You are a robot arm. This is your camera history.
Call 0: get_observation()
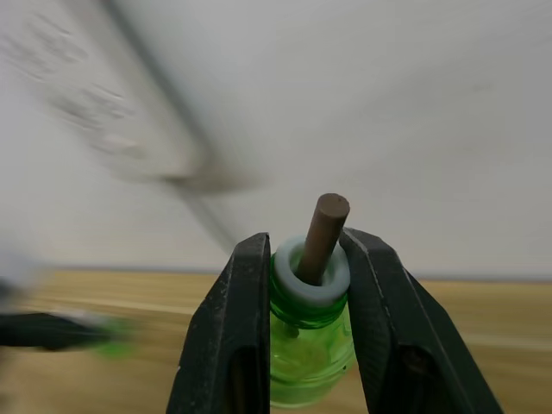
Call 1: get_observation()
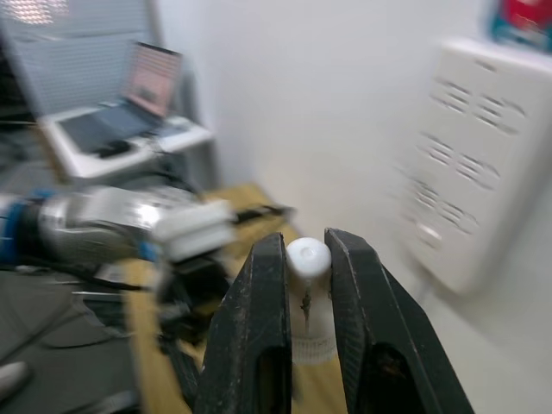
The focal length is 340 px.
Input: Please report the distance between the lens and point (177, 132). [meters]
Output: 0.97 m.
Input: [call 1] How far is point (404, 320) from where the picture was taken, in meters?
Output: 0.06 m.
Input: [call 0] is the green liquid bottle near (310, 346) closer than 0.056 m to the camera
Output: No.
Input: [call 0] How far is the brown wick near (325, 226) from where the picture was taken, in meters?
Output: 0.07 m.
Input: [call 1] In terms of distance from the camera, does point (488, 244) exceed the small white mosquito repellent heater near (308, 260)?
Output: Yes.
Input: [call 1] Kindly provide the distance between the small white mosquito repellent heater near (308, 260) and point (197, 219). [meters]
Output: 0.15 m.
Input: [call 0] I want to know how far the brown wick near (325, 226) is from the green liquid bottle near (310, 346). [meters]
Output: 0.04 m.
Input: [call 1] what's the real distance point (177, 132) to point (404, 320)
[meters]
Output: 0.99 m.
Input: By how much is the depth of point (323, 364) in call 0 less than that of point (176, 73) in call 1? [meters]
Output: 0.84 m.
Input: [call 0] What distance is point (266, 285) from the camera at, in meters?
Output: 0.07 m.
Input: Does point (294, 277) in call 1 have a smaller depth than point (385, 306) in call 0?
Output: No.
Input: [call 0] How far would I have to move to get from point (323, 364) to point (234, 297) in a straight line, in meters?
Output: 0.04 m.
